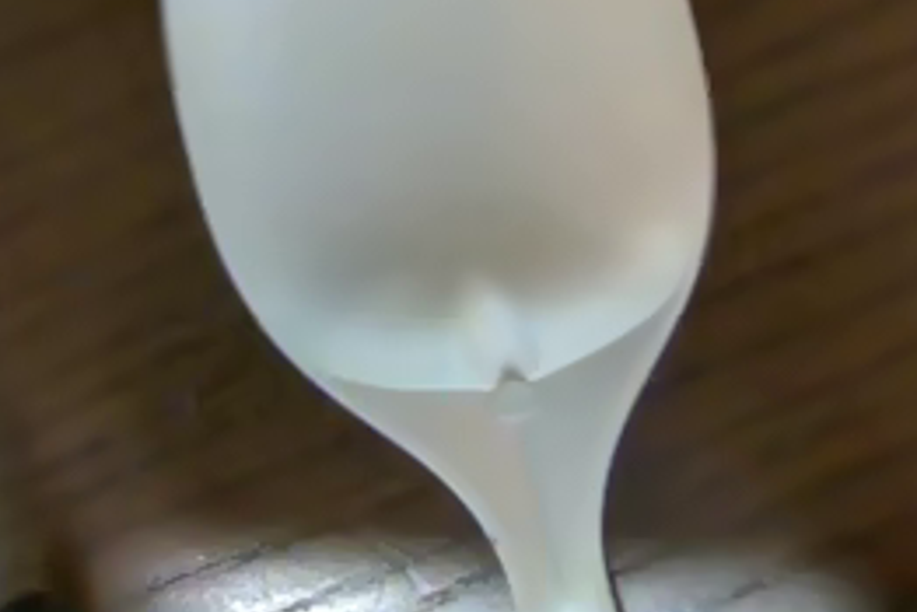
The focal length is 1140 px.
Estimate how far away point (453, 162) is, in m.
0.087
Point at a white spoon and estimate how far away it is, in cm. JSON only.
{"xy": [453, 99], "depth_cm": 8.5}
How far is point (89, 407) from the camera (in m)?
0.092
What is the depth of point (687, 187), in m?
0.086
